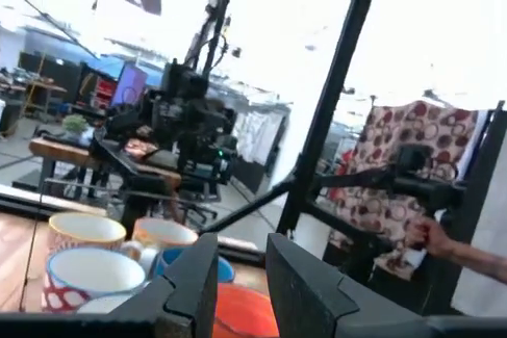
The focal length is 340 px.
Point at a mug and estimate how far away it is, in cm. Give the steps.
Location: (92, 274)
Edge pixels: (42, 288), (133, 260)
Span in the image = √((133 - 42)² + (288 - 260)²) = 95 px
Real span ≈ 8.4 cm
Depth = focal length · real span / span in the image = 340 · 8.4 / 95 = 30.1 cm
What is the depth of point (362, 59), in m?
4.18
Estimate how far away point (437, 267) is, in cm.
235.2
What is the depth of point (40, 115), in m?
5.62
